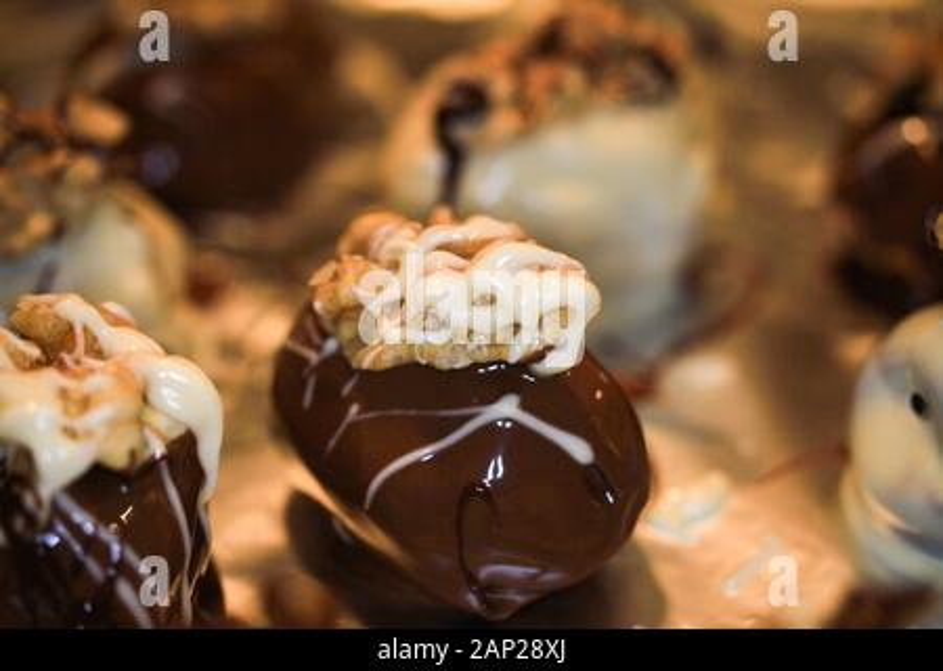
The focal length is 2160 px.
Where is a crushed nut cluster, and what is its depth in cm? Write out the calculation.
Location: (441, 265)
Edge pixels: (311, 284), (598, 296)
Apparent span = √((598 − 311)² + (296 − 284)²) = 287 px
Real span ≈ 2.6 cm
Depth = focal length × real span / apparent span = 2160 × 2.6 / 287 = 19.6 cm
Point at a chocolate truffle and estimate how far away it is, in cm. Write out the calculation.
Location: (464, 416)
Edge pixels: (351, 227), (568, 583)
Apparent span = √((568 − 351)² + (583 − 227)²) = 417 px
Real span ≈ 3.7 cm
Depth = focal length × real span / apparent span = 2160 × 3.7 / 417 = 19.2 cm
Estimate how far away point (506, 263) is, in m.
0.189
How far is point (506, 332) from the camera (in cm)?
18.8
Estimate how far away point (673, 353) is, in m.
0.246
